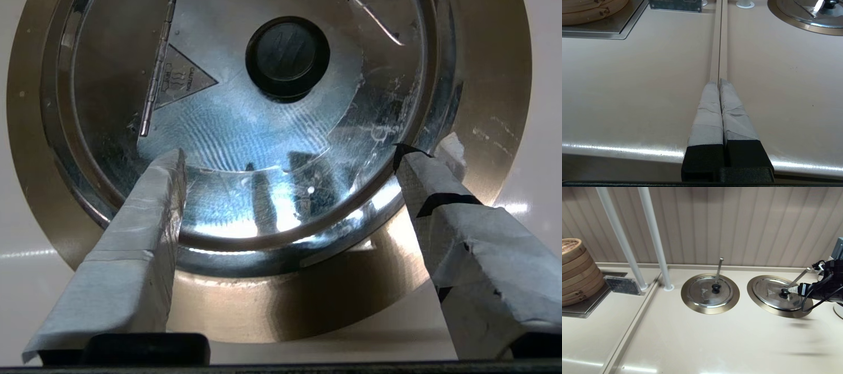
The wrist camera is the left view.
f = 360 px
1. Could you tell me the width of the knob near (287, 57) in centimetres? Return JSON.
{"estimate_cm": 4.2}
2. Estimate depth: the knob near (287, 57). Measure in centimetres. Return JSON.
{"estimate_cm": 18.7}
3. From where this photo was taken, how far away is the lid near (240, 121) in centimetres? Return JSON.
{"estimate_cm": 20.3}
